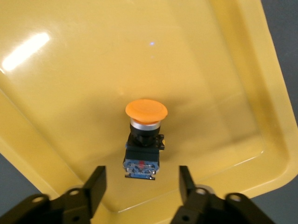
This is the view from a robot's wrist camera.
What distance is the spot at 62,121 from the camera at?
about 7.8 in
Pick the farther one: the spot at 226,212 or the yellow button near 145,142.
the yellow button near 145,142
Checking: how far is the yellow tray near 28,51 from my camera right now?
about 6.7 in
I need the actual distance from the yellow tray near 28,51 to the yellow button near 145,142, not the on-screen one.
about 5.5 in
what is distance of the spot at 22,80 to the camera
about 7.1 in
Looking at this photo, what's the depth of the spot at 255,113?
about 7.3 in
